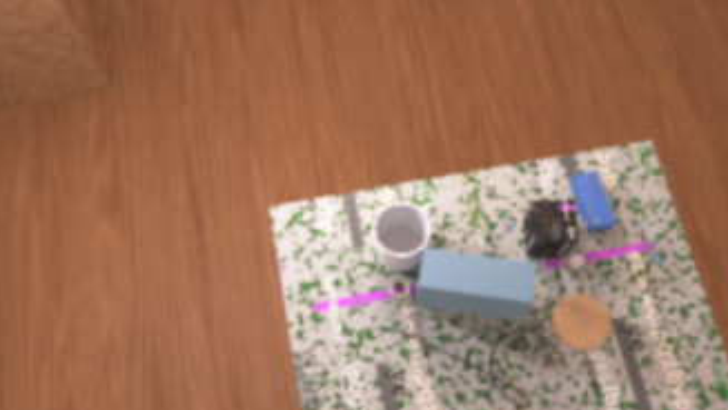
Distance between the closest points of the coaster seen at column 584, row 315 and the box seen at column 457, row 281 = 2 in
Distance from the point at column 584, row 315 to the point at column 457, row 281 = 9 in
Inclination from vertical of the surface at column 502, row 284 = 90°
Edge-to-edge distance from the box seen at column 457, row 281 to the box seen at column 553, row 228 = 2 in
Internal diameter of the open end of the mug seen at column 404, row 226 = 3 in
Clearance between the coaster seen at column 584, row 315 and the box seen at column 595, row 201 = 4 in
